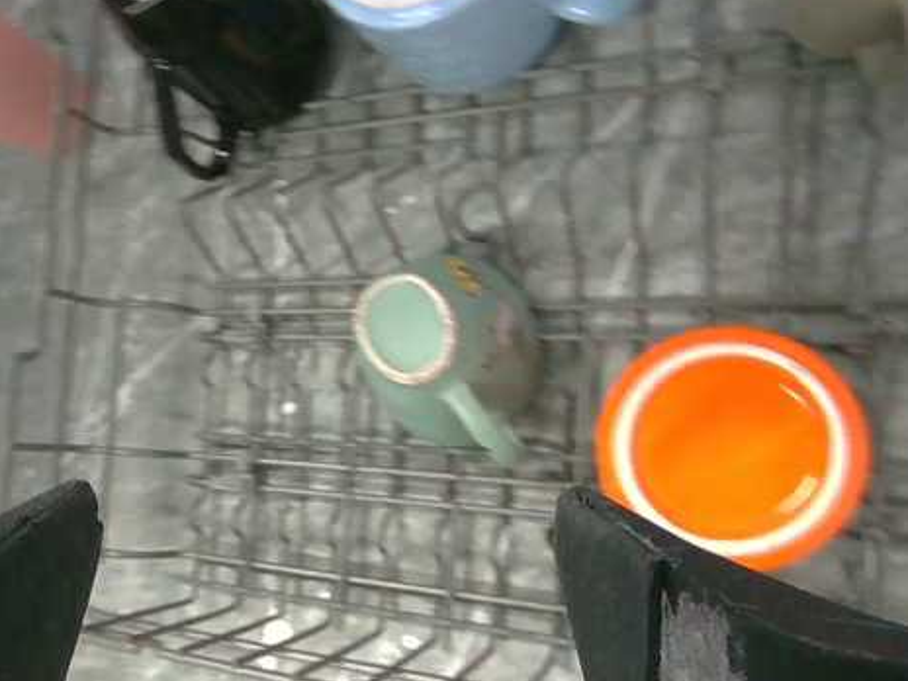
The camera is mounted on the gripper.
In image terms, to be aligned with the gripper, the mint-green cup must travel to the left.
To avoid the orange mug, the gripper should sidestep left.
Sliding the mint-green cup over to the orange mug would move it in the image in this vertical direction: down.
